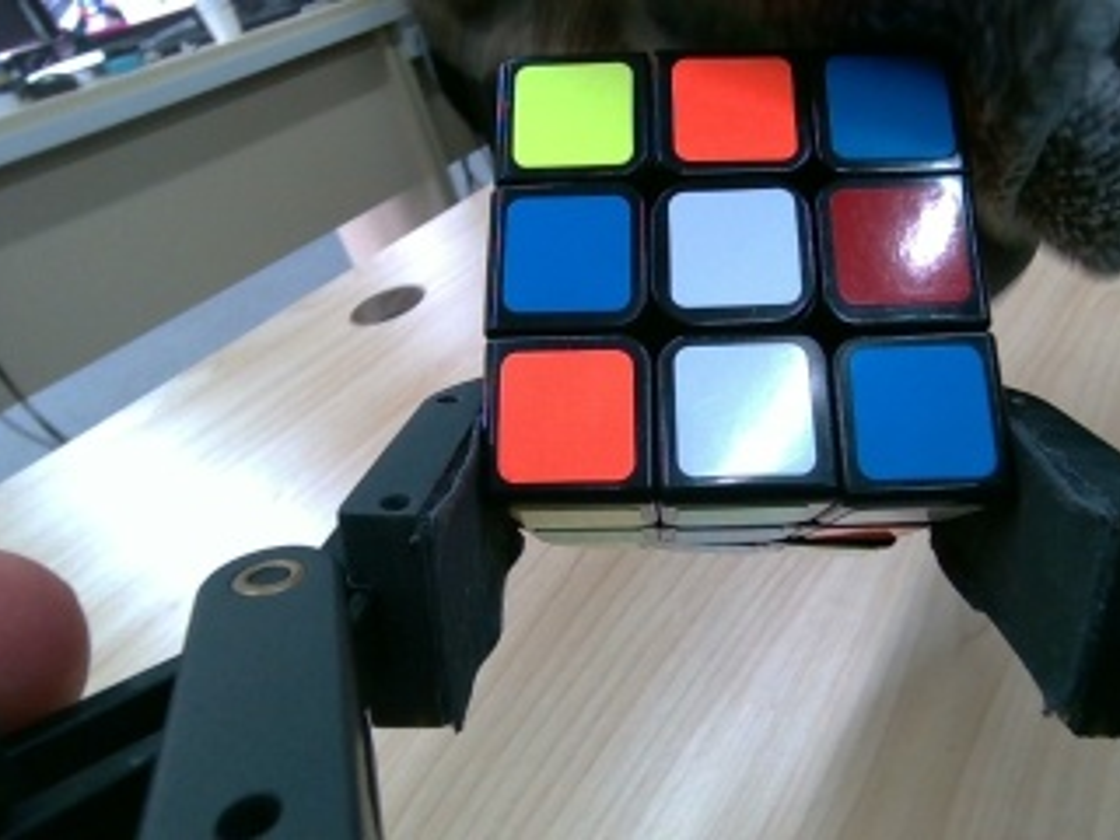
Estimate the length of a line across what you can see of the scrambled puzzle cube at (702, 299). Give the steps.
Real size ≈ 5.9 cm
Edges: (488, 299), (985, 299)
Size in pixels = 985 - 488 = 497 px
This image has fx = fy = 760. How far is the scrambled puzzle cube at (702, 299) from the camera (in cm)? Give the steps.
Depth = focal length × real size / size in pixels = 760 × 5.9 / 497 = 9.0 cm
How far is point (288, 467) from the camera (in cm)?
35.9
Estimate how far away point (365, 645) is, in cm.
7.3
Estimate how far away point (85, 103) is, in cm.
129.6
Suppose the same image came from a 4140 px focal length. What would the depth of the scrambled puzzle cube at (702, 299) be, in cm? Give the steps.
Depth = focal length × real size / size in pixels = 4140 × 5.9 / 497 = 49.1 cm
